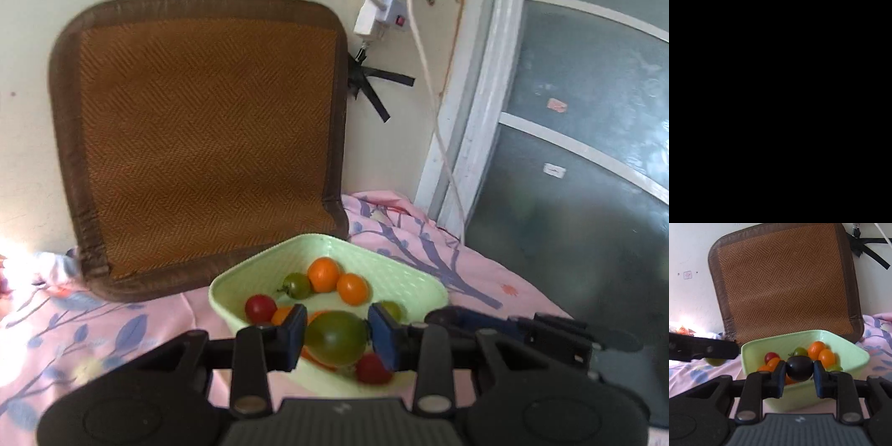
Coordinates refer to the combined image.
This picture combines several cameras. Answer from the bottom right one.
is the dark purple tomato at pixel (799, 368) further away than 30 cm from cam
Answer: No.
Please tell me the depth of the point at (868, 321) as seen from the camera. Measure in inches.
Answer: 17
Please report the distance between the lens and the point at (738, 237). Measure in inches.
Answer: 16
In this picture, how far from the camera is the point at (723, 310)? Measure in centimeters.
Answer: 50
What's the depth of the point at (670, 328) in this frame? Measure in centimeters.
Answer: 49
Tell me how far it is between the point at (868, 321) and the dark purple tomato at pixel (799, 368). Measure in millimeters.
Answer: 378
